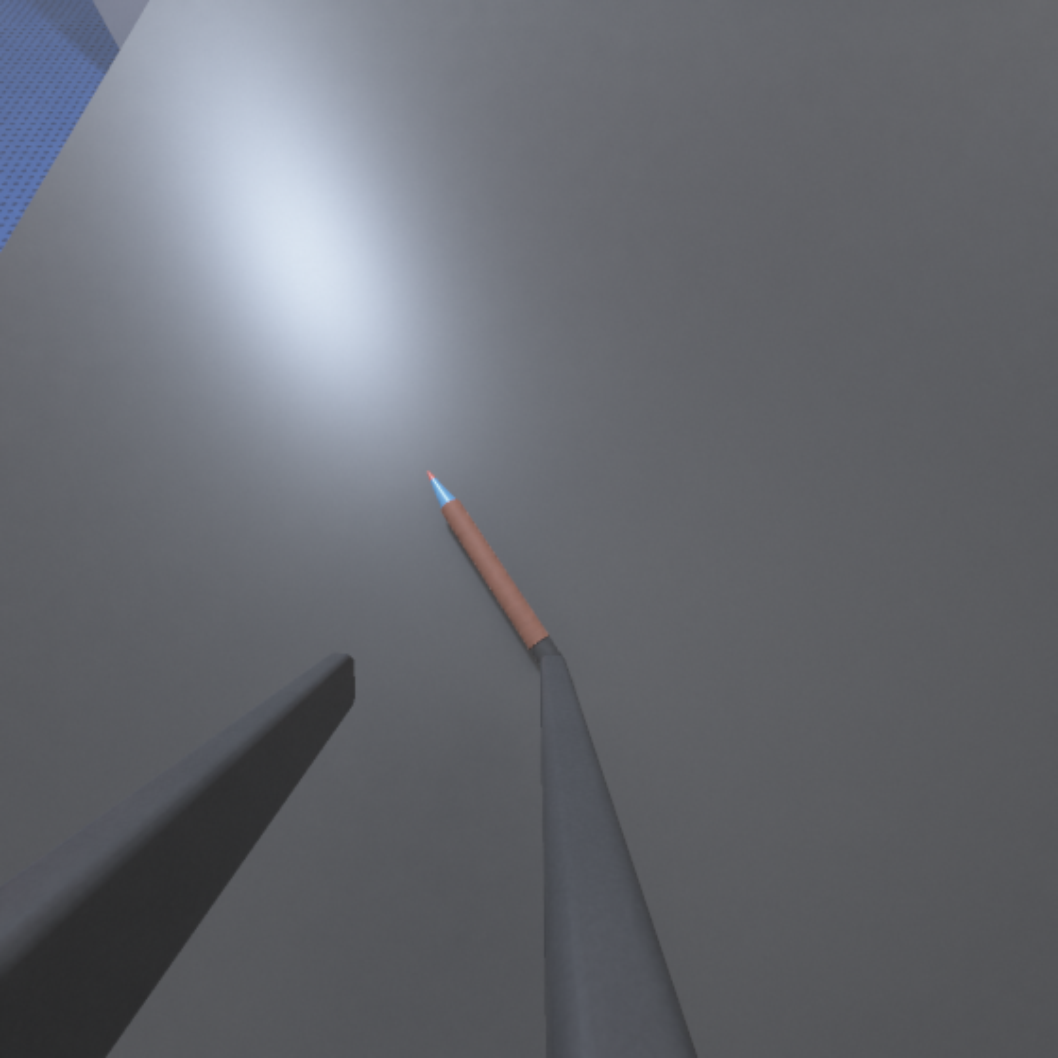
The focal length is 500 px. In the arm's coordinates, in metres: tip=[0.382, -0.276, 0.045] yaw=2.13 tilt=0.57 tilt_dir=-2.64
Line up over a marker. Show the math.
Marker: pixel (495, 575)
Spot straight below the gripper: (472, 710)
Error right in the picture ≈ 0.009 m
Error up in the picture ≈ 0.059 m
Picture right, in the arm's axes = (cos(yaw), sin(yaw)) = (cos(2.13), sin(2.13)) = (-0.531, 0.848)
Picture up, in the arm's axes = (-sin(yaw), cos(yaw)) = (-0.848, -0.531)
Move = error right · picture right + error up · picture up = 0.009 · (-0.531, 0.848) + 0.059 · (-0.848, -0.531) = (-0.055, -0.024) m
Goal = tip + move = (0.382, -0.276) + (-0.055, -0.024) = (0.327, -0.300) m
Distance to move = √((-0.055)² + (-0.024)²) = 0.060 m
Lined up to begin with (within 0.02 m)? 0.060 ≥ 0.02, so no
